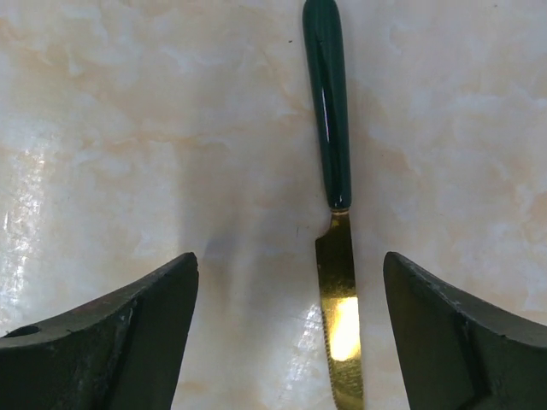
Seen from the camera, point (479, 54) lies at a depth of 14.8 cm.
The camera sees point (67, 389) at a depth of 6.6 cm.
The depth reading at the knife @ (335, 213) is 15.7 cm.
